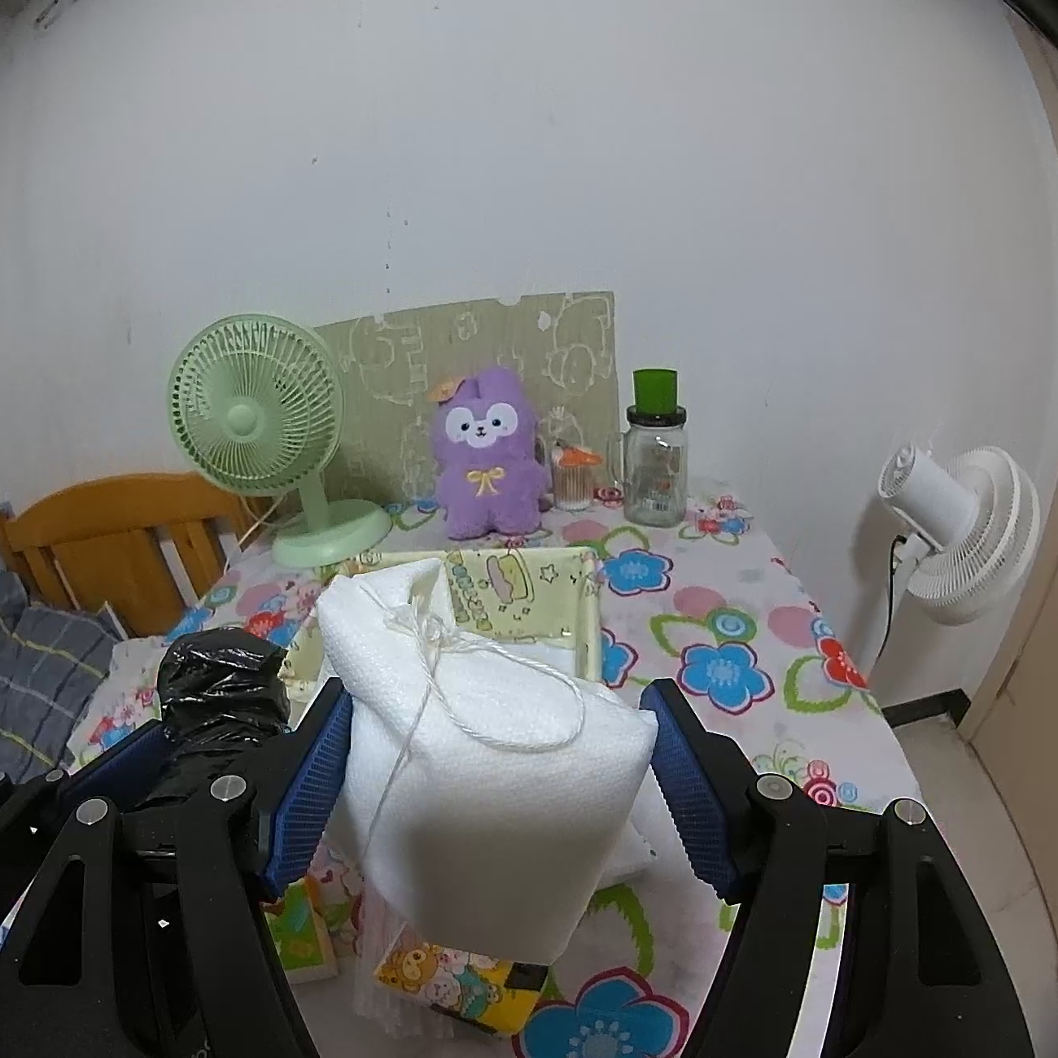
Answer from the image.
Is the purple plush small enough across to fit a 190 millimetres opening? True or false?
true
Which is nearer in depth, the yellow bear-printed packet @ (448,975) or the white cloth pouch @ (493,776)?
white cloth pouch
How far from the camera would you say the purple plush is? Measure in mm.
598
